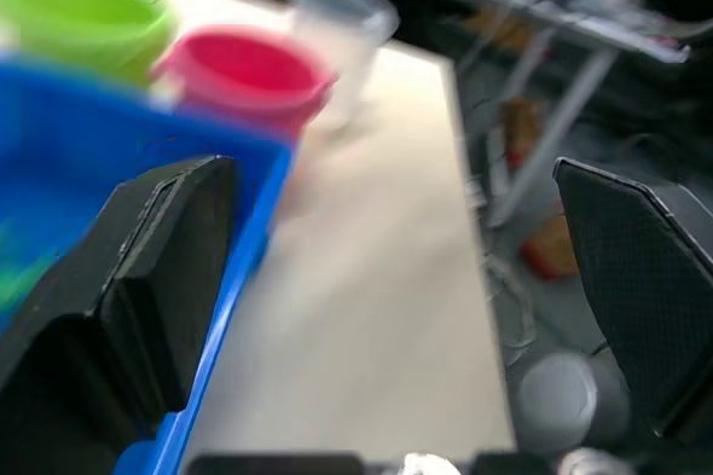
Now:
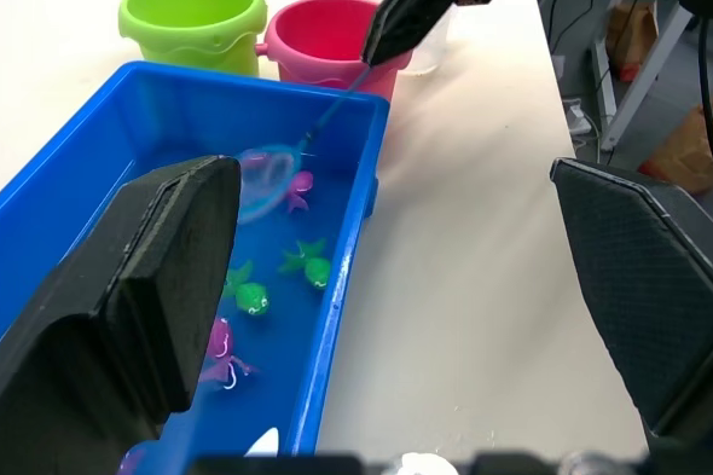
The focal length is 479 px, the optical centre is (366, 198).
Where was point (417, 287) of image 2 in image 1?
[301, 354]
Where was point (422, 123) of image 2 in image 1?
[326, 179]
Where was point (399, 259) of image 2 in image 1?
[285, 320]
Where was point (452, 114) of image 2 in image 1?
[359, 171]
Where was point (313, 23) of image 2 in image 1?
[226, 53]
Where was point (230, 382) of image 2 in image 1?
hidden
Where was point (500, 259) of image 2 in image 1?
[394, 329]
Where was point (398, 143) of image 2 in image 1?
[299, 193]
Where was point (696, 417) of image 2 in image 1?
on the gripper
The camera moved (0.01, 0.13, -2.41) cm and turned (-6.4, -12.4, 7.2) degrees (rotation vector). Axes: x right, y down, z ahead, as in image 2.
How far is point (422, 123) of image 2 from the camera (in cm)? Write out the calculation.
Same point in image 1: (326, 179)
Lens distortion: small
Corrected for the turn = (326, 179) rotated by (6.4, 12.4, -7.2) degrees = (425, 123)
Shift in x = 425 - 422 = 3 px, too small to triangulate
Estimated depth ≈ 41.4 cm
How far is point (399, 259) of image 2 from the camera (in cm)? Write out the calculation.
Same point in image 1: (285, 320)
Lens distortion: small
Corrected for the turn = (285, 320) rotated by (6.4, 12.4, -7.2) degrees = (402, 266)
Shift in y = 266 - 259 = 7 px, too small to triangulate
Estimated depth ≈ 30.3 cm
